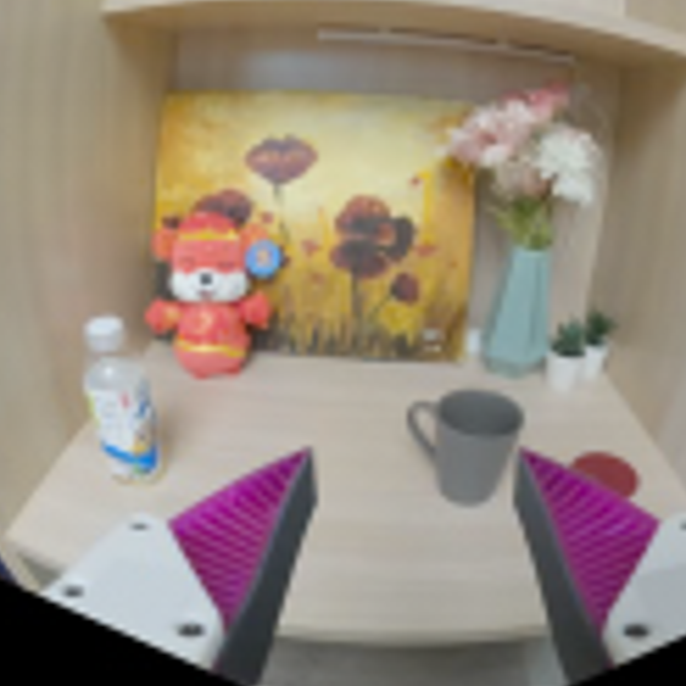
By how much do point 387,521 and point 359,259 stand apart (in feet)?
1.280

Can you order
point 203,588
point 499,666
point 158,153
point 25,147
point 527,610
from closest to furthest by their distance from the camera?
1. point 203,588
2. point 527,610
3. point 25,147
4. point 158,153
5. point 499,666

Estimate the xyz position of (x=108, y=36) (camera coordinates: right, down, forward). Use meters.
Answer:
(-0.315, -0.364, 0.472)

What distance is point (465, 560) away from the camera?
420 mm

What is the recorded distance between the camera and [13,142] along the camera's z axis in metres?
0.368

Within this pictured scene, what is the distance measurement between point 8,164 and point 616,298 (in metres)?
0.834

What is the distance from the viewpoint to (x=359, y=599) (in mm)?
383

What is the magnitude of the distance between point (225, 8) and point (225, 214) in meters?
0.312

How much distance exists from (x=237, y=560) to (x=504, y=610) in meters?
0.357

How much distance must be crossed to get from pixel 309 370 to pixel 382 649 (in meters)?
0.764

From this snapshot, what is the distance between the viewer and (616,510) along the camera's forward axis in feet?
0.350

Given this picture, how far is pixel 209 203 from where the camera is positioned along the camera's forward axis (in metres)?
0.710

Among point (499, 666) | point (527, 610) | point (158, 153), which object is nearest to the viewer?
point (527, 610)

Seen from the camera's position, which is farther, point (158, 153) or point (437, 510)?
point (158, 153)

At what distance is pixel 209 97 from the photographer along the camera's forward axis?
2.200 feet

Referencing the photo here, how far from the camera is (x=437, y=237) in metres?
0.696

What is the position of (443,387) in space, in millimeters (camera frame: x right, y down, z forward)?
(143, 67, 698)

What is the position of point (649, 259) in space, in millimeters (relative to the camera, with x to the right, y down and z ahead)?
(425, -105, 577)

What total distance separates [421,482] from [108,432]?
0.336 metres

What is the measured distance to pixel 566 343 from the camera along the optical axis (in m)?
0.668

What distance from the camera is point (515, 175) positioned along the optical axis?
1.893ft

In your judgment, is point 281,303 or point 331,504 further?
point 281,303

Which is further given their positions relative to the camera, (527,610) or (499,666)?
(499,666)
